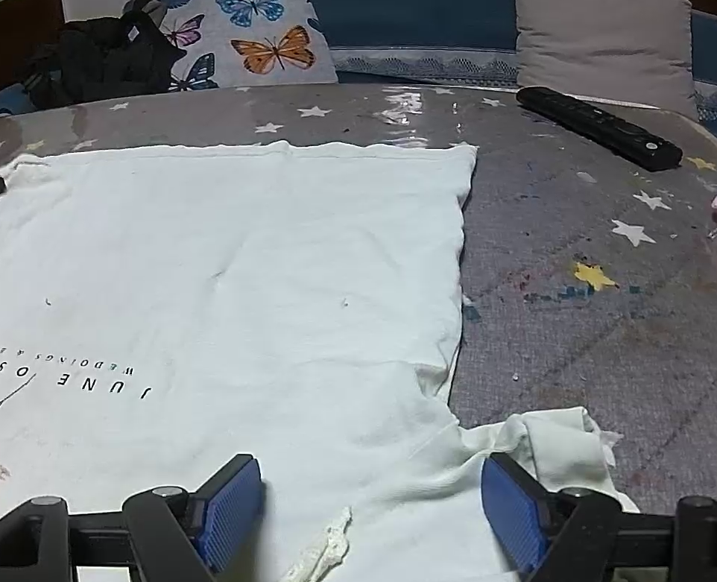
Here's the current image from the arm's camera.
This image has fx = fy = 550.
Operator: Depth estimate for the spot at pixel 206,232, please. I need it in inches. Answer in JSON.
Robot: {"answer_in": 11.5}
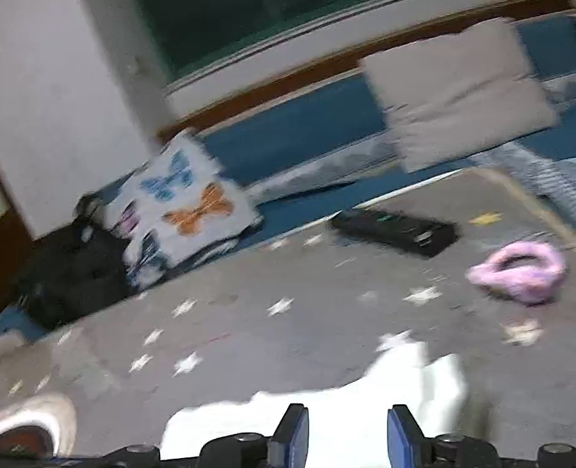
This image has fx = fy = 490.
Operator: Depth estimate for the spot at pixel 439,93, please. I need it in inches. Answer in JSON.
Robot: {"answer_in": 64.8}
